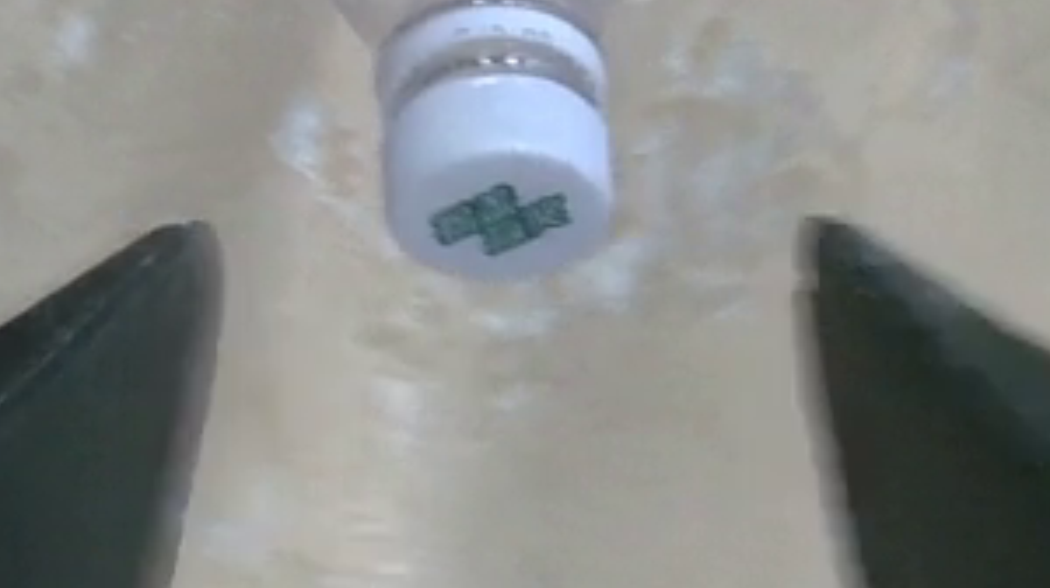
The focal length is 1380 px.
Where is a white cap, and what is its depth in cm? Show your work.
Pixel: (495, 155)
Opposite edges: (490, 5), (501, 278)
Span in the image = √((501 − 490)² + (278 − 5)²) = 273 px
True span ≈ 3.6 cm
Distance from the camera = focal length × true span ÷ span in the image = 1380 × 3.6 ÷ 273 = 18.2 cm
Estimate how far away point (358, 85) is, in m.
0.407
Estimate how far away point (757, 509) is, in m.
0.411
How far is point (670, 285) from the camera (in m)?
0.418
